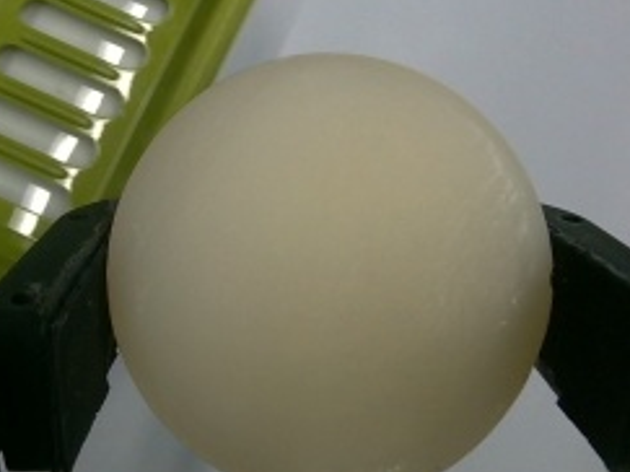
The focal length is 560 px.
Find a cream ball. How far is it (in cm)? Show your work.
Location: (330, 260)
Edge pixels: (110, 277), (548, 277)
Size in pixels = 548 - 110 = 438 px
Physical size ~ 6.2 cm
Distance from the camera = focal length * physical size / size in pixels = 560 * 6.2 / 438 = 7.9 cm
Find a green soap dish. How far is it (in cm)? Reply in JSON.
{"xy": [50, 11], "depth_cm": 18.4}
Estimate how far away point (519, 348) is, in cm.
7.7
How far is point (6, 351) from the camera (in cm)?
6.6
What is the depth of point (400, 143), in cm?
7.5
